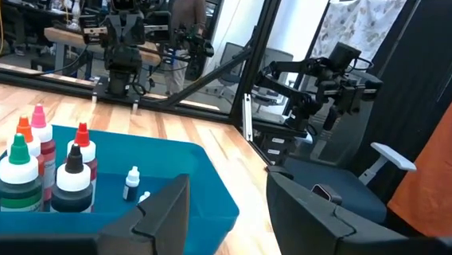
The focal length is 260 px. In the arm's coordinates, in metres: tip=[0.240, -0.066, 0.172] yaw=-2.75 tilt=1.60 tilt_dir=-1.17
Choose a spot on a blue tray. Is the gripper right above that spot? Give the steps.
Blue tray: pixel (165, 158)
Spot straight below the gripper: below the picture
Error right in the picture ~ -0.046 m
Error up in the picture ~ 0.302 m
Picture right, in the arm's axes = (cos(yaw), sin(yaw)) = (cos(-2.75), sin(-2.75)) = (-0.924, -0.382)
Picture up, in the arm's axes = (-sin(yaw), cos(yaw)) = (0.382, -0.924)
Move = error right * picture right + error up * picture up = -0.046 * (-0.924, -0.382) + 0.302 * (0.382, -0.924) = (0.158, -0.261) m
New position = tip + move = (0.240, -0.066) + (0.158, -0.261) = (0.398, -0.327) m
Length of the move = sqrt(0.158**2 + (-0.261)**2) = 0.305 m
Lined up (within 0.02 m)? 0.305 >= 0.02, so no
